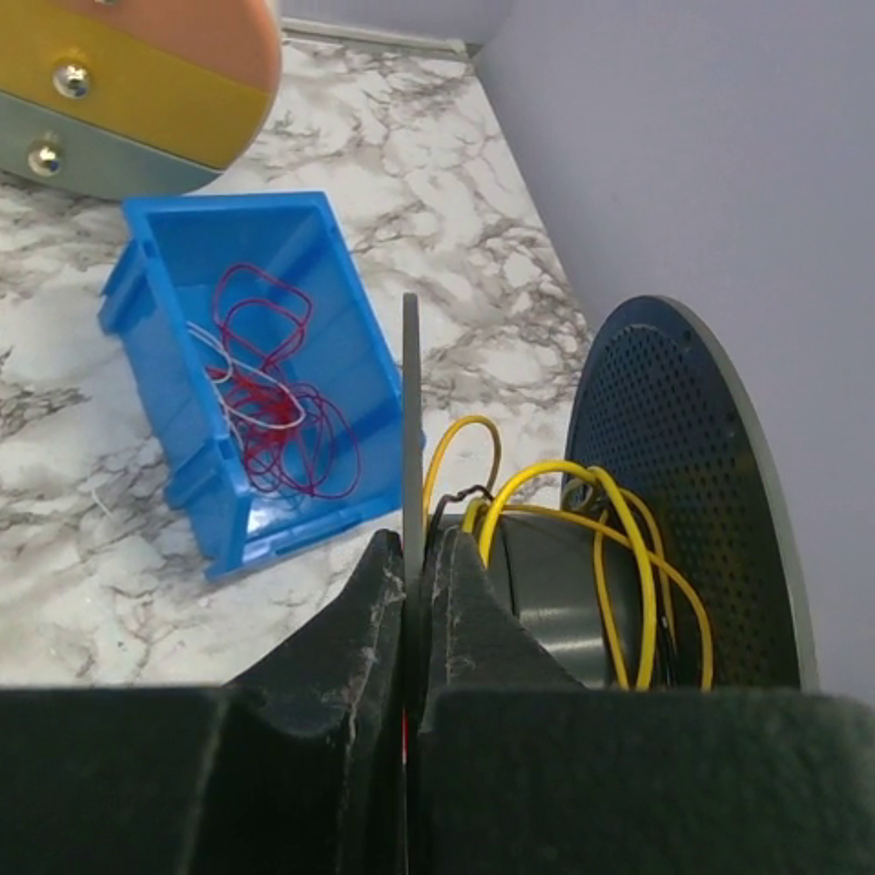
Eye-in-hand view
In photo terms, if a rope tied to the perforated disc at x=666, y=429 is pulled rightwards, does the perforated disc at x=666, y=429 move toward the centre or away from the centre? Away from the centre
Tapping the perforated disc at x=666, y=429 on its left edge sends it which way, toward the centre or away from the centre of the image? Away from the centre
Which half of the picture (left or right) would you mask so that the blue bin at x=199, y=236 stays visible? Right
